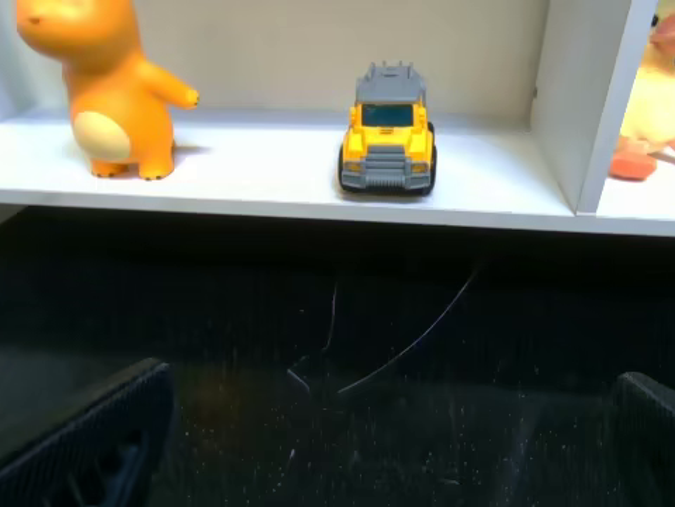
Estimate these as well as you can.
Of pixel [644, 59] and pixel [14, 313], the one farther from the camera is pixel [14, 313].
The camera depth at pixel [315, 206] is 0.303 metres.
Between pixel [11, 242] and pixel [168, 142], the one more in the foreground is pixel [168, 142].
The depth of pixel [6, 372] is 0.315 metres.
